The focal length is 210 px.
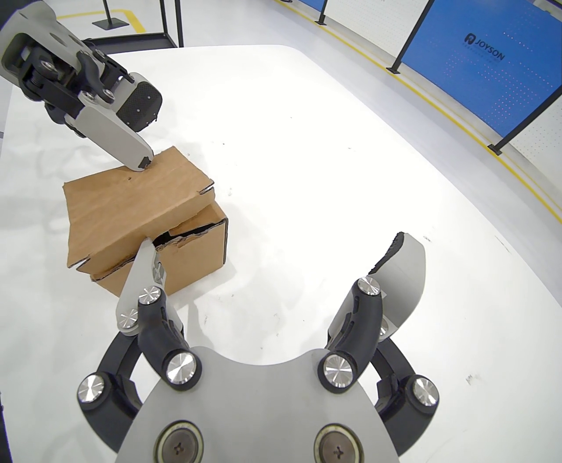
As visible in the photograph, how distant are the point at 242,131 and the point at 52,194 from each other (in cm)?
24.4

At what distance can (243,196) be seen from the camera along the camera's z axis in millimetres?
260

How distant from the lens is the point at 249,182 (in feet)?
0.896

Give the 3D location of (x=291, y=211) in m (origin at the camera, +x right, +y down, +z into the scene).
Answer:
(0.034, -0.022, 0.259)

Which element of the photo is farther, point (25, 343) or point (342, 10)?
point (342, 10)

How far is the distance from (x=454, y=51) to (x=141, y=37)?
2671mm

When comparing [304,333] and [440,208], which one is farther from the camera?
[440,208]

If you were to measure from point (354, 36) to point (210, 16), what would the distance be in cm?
173.3

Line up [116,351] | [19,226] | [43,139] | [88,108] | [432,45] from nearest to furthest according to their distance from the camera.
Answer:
[116,351], [88,108], [19,226], [43,139], [432,45]

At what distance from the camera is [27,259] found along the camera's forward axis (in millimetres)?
192

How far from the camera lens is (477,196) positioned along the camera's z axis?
4.347 feet

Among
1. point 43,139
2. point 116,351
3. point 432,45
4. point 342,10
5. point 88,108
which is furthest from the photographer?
point 342,10

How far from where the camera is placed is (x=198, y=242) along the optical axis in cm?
15.7

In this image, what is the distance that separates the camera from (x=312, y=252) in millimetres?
235

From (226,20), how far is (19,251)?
3.084 meters

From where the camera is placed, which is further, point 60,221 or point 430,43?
point 430,43

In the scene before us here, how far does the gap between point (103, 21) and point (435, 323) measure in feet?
10.957

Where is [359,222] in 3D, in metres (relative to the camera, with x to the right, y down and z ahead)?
(0.124, -0.009, 0.265)

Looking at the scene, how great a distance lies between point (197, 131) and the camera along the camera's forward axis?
12.11 inches

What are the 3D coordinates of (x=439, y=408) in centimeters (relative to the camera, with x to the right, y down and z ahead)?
(16.6, 16.5, 17.4)

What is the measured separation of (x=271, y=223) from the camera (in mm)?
247

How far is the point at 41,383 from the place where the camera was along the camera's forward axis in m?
0.150

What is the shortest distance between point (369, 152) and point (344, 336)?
351 millimetres
